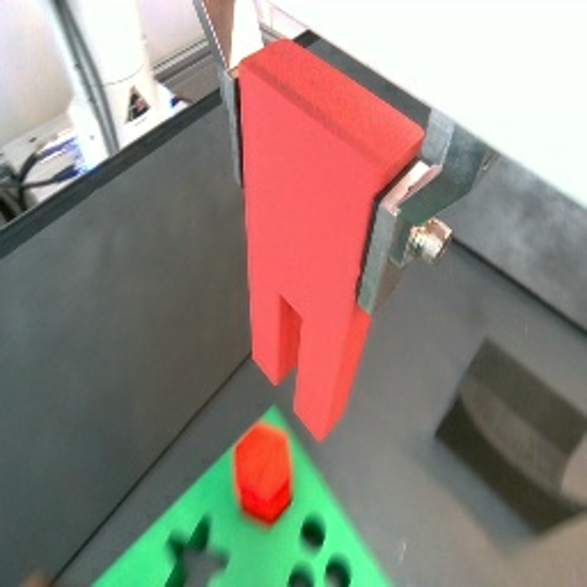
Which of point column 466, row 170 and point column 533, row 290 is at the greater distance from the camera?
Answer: Point column 533, row 290.
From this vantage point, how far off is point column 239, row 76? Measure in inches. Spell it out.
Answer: Five inches.
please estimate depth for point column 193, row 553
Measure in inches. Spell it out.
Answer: Fourteen inches.
